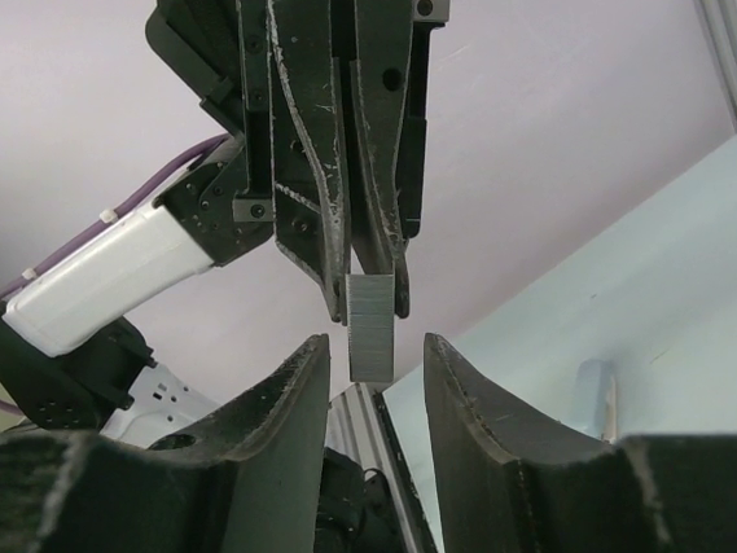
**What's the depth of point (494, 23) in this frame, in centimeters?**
Roughly 64.9 cm from the viewpoint.

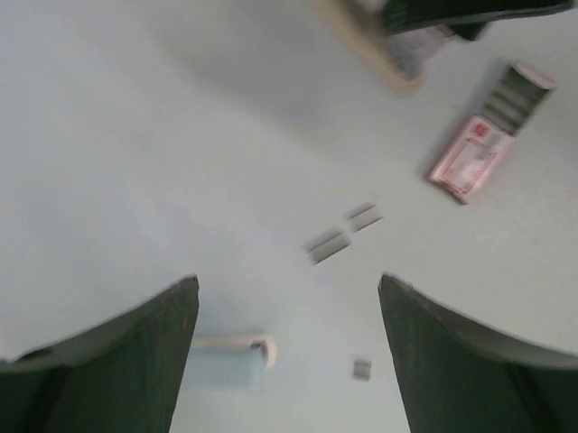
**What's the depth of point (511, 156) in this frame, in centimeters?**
Roughly 29.7 cm from the viewpoint.

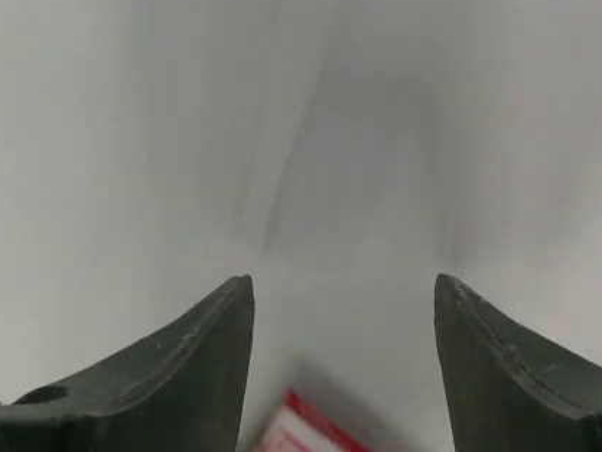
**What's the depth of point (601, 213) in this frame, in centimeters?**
Roughly 14.6 cm from the viewpoint.

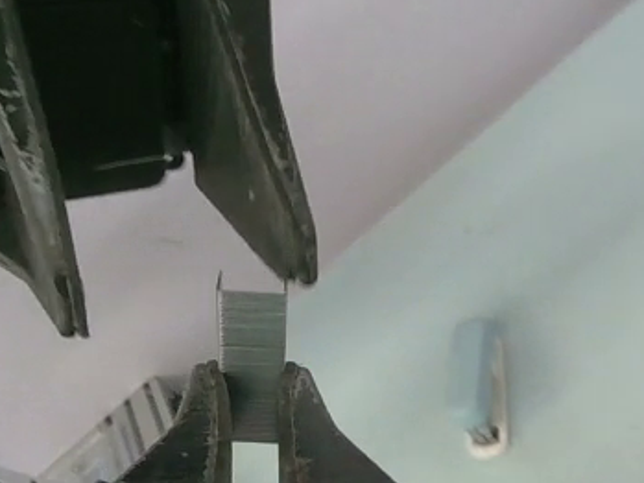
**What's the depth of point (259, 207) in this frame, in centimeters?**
Roughly 16.2 cm from the viewpoint.

